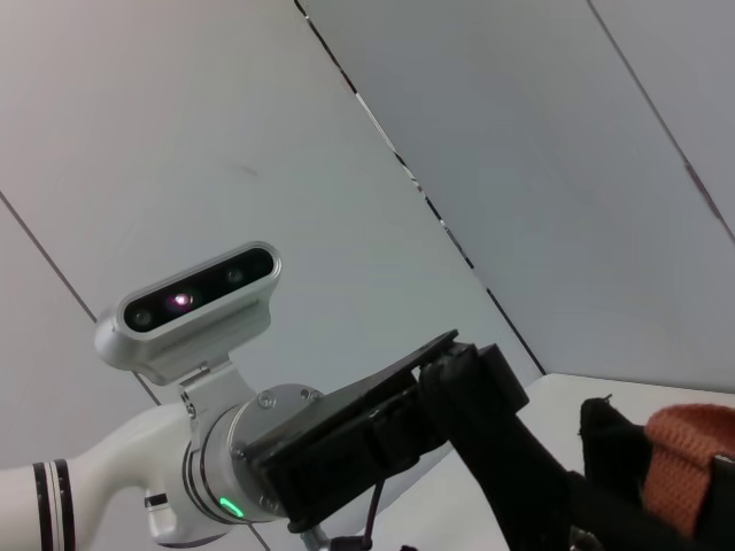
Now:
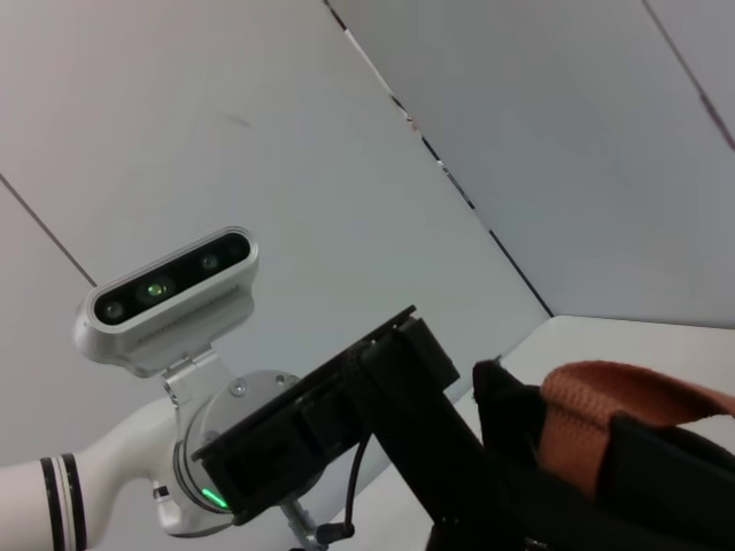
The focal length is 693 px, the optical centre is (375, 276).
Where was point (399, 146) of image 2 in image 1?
[401, 203]
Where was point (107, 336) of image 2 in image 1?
[132, 343]
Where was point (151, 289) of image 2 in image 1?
[178, 299]
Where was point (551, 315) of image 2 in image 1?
[544, 372]
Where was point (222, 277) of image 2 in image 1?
[246, 290]
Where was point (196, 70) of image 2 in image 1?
[212, 123]
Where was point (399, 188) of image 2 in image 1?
[400, 243]
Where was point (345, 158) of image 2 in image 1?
[349, 212]
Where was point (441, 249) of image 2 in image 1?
[439, 304]
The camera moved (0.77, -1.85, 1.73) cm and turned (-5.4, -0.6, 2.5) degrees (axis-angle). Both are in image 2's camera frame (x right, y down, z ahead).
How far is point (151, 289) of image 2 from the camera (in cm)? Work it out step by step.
In image 1: (178, 299)
Lens distortion: small
Without the rotation = (178, 299) rotated by (5.4, 0.6, -2.5) degrees = (185, 242)
Shift in y = 242 − 289 = -47 px
Pixels from centre = 242 − 276 = -34 px
Depth = (focal length × move down − pixels from centre × move ahead) ÷ shift = (693 × (-1.85) − (-34) × 1.73) ÷ (-47) = (-1282.05 − (-58.82)) ÷ (-47) = -1223.23 ÷ (-47) = 26.0 cm
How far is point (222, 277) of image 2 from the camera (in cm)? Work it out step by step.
In image 1: (246, 290)
Lens distortion: small
Without the rotation = (246, 290) rotated by (5.4, 0.6, -2.5) degrees = (253, 230)
Shift in y = 230 − 277 = -47 px
Pixels from centre = 230 − 276 = -46 px
Depth = (focal length × move down − pixels from centre × move ahead) ÷ shift = (693 × (-1.85) − (-46) × 1.73) ÷ (-47) = (-1282.05 − (-79.58)) ÷ (-47) = -1202.47 ÷ (-47) = 25.6 cm
